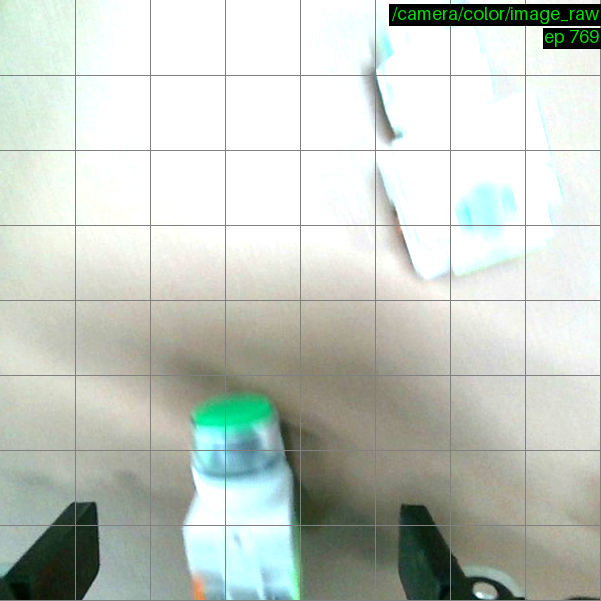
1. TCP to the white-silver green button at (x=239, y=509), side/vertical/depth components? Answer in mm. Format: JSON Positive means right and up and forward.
{"right_mm": -2, "up_mm": 10, "forward_mm": -17}
